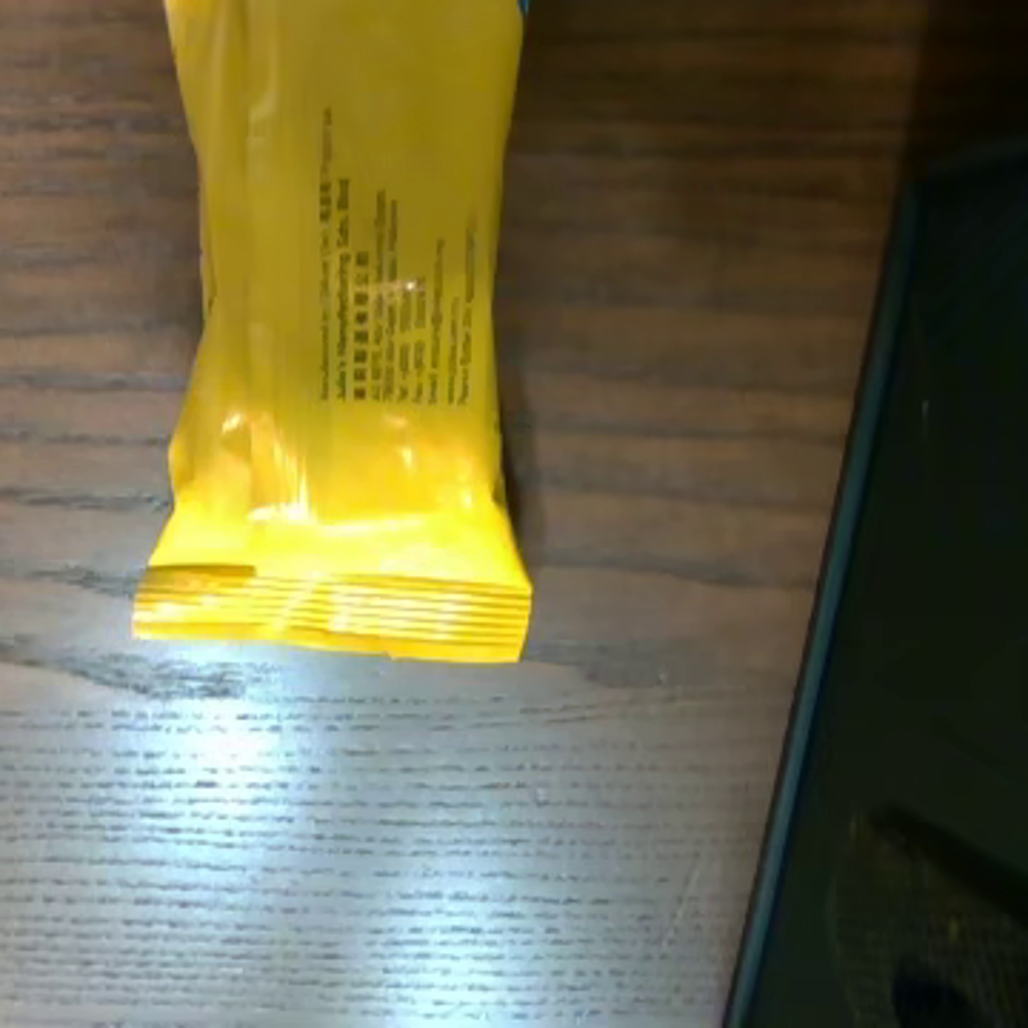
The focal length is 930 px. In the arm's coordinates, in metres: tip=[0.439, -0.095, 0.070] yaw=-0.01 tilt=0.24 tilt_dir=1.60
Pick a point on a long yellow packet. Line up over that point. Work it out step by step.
Long yellow packet: pixel (338, 532)
Where the gripper would land: (384, 642)
Offset right in the picture ≈ -0.007 m
Offset up in the picture ≈ 0.020 m
Picture right, in the arm's axes = (cos(yaw), sin(yaw)) = (cos(-0.01), sin(-0.01)) = (1.000, -0.010)
Picture up, in the arm's axes = (-sin(yaw), cos(yaw)) = (0.010, 1.000)
Move = offset right × picture right + offset up × picture up = -0.007 × (1.000, -0.010) + 0.020 × (0.010, 1.000) = (-0.007, 0.020) m
New position = tip + move = (0.439, -0.095) + (-0.007, 0.020) = (0.432, -0.075) m
Distance to move = √((-0.007)² + 0.020²) = 0.021 m
Lined up before the move (within 0.02 m)? 0.021 ≥ 0.02, so no
